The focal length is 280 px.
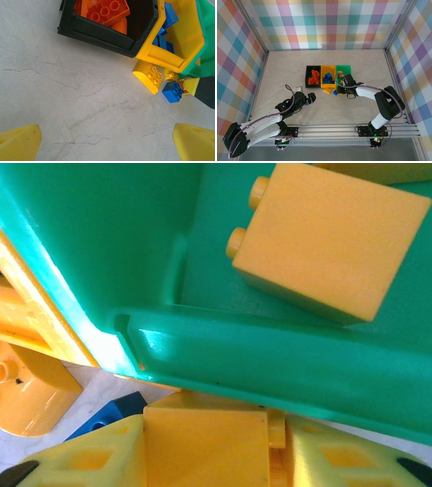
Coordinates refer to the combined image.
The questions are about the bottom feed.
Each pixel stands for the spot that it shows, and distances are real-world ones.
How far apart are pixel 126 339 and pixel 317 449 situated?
5.5 cm

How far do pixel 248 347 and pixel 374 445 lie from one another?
0.041 m

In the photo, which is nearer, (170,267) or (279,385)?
(279,385)

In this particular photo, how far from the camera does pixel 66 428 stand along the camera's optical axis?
0.131m

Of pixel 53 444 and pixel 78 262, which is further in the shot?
pixel 53 444

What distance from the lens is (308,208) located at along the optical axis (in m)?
0.070

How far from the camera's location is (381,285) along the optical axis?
0.215ft

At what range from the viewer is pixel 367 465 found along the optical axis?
0.213ft

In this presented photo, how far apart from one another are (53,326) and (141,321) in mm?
26

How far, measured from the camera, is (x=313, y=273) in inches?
2.72

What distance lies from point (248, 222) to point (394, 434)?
0.273ft

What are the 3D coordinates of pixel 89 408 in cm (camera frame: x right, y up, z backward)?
(-6.0, -3.9, -12.7)

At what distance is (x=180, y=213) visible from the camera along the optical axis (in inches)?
3.86

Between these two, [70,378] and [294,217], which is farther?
[70,378]

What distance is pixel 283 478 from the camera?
0.082 m

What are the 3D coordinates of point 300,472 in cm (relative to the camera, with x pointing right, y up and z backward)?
(2.2, -3.8, -7.0)

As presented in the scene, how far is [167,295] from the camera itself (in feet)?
0.319
